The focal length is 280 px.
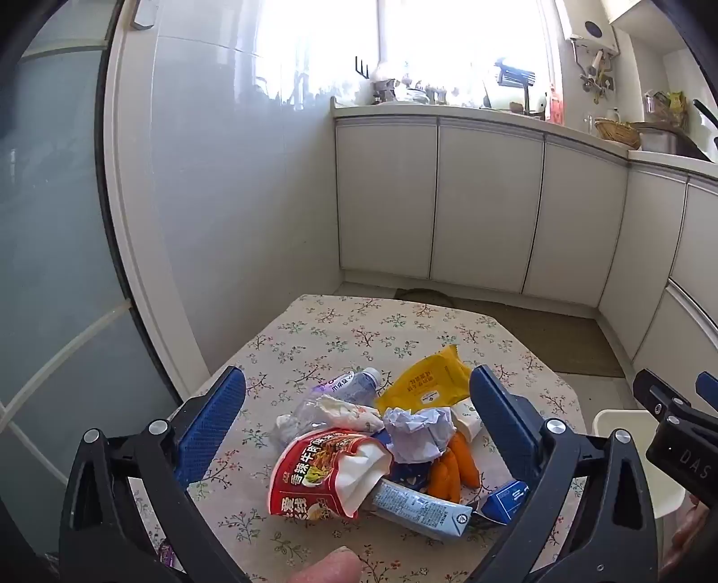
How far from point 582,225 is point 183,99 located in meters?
1.279

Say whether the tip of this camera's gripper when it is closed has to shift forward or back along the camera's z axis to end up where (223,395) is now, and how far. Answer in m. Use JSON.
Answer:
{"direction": "back", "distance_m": 0.042}

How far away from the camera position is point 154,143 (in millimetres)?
337

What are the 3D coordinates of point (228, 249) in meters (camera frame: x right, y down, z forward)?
(-0.306, -0.104, 0.595)

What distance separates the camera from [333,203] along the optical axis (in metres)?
1.079

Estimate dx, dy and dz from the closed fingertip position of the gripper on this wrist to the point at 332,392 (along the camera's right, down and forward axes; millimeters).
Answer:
(-33, 91, 205)

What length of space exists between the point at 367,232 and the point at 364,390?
86.5cm

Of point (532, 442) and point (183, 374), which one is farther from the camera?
point (183, 374)

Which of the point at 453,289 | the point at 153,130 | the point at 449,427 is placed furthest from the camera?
the point at 453,289

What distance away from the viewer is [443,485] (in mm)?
232

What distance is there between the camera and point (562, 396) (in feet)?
1.141

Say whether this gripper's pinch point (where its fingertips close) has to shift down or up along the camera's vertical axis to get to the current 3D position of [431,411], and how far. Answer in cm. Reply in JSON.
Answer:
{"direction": "down", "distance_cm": 9.1}

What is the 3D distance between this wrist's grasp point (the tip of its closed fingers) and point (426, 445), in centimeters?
18.7

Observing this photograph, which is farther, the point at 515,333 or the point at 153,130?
the point at 515,333

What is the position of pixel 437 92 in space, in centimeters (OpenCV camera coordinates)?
(44.5, -114.0, 122.5)

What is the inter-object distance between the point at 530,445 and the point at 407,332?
1.486ft

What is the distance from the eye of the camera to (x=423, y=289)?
1.181 metres

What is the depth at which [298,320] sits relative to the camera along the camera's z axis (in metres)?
0.566

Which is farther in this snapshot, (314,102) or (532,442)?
(314,102)

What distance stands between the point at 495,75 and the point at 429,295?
1118mm

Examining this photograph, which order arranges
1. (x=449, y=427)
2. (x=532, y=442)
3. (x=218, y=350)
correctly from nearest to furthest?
(x=532, y=442) < (x=449, y=427) < (x=218, y=350)

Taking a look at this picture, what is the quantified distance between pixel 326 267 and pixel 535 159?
36.43 inches

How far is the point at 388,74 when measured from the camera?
1237mm

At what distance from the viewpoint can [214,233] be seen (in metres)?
0.546

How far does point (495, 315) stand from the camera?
40.27 inches

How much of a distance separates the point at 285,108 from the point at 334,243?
0.608 m

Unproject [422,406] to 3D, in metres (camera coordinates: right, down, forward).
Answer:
(0.080, 0.143, 0.321)
